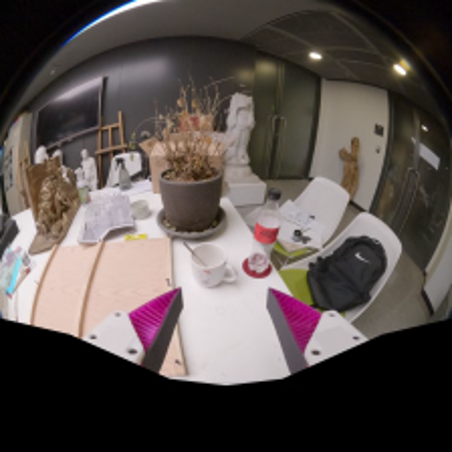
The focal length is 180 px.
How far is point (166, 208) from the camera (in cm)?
58.3
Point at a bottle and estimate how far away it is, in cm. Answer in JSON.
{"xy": [267, 227], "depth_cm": 39.1}
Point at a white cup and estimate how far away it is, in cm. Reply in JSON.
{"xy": [214, 271], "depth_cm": 39.8}
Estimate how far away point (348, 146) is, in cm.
252.6
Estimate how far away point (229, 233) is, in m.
0.651
